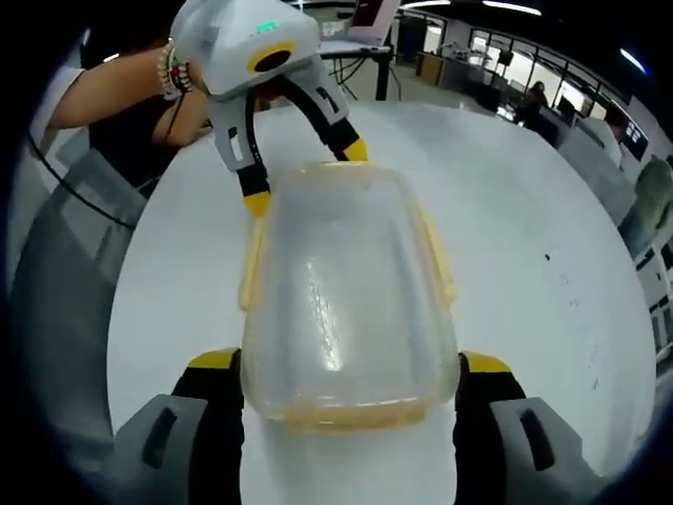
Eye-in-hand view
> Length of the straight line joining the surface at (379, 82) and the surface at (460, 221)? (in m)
0.638
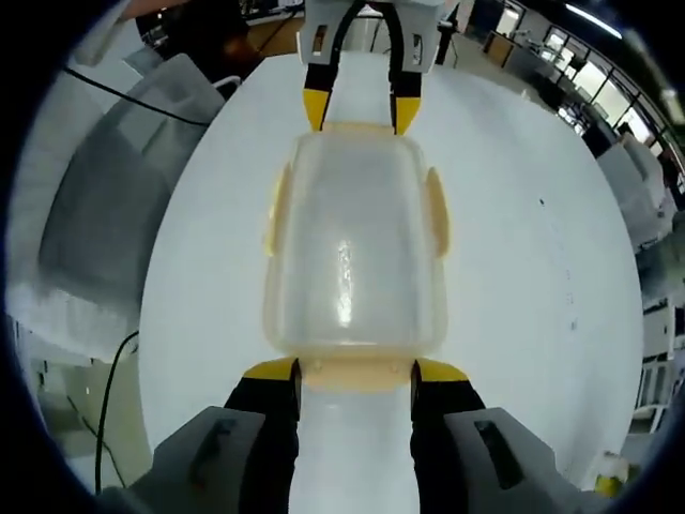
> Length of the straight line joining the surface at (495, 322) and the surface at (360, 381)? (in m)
0.184
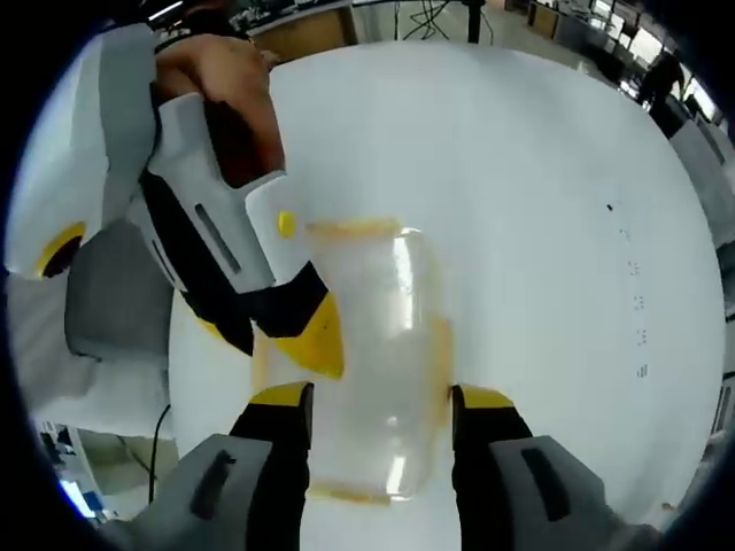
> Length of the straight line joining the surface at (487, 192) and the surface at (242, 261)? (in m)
0.238
